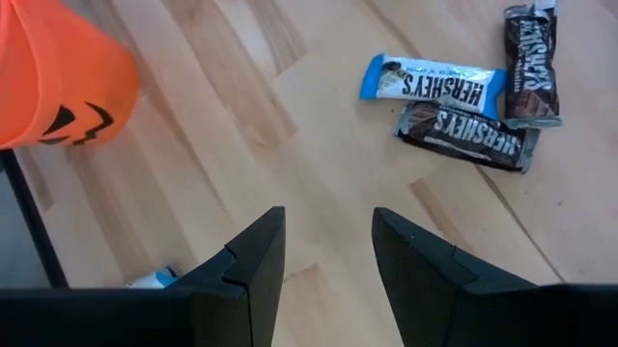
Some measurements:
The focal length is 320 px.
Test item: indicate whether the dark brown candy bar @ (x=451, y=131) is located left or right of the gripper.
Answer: right
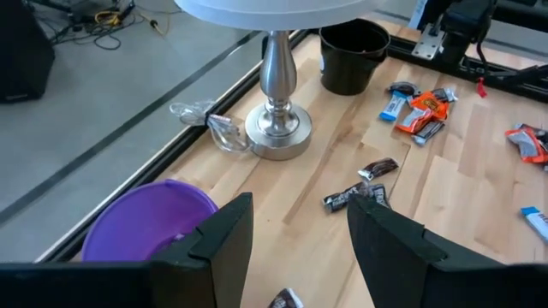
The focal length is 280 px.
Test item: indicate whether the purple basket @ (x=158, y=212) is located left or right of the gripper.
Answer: left
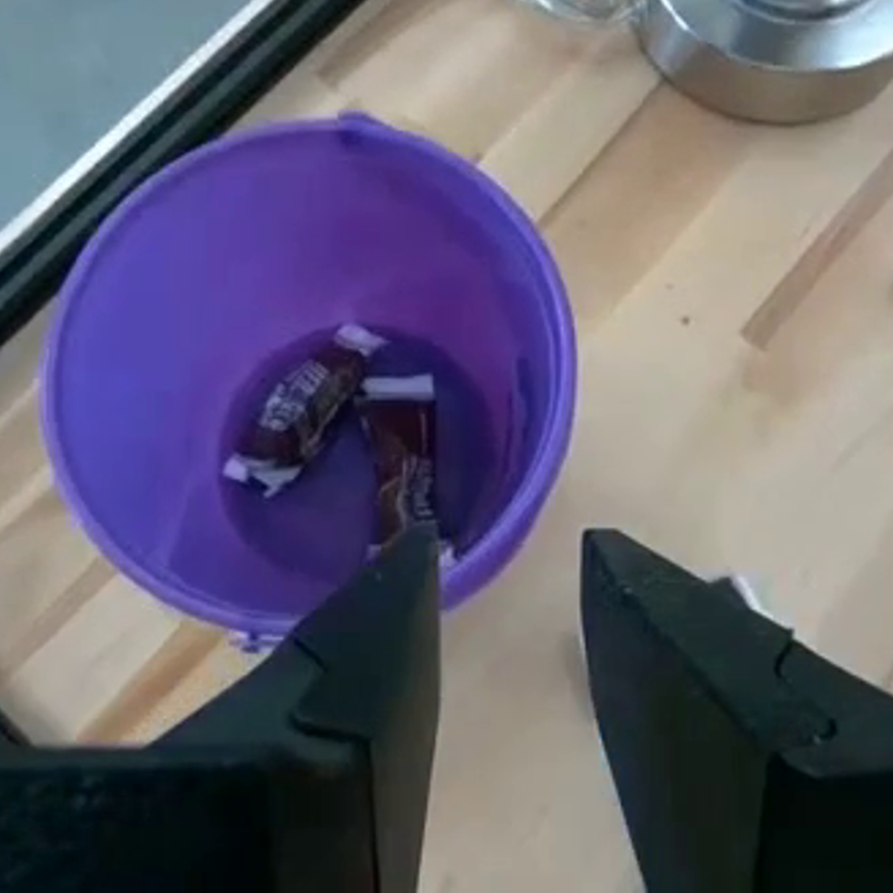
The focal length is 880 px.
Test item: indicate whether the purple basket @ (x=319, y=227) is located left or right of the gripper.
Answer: left
